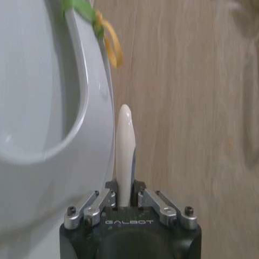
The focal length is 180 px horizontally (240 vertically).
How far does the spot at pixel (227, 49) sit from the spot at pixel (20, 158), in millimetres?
649 mm.
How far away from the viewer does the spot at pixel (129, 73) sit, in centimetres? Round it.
74 cm.
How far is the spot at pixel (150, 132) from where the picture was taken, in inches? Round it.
26 in.
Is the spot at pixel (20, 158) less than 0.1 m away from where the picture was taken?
No.
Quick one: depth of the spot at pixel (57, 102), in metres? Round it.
0.31 m.
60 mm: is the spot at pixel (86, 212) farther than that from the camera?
Yes.
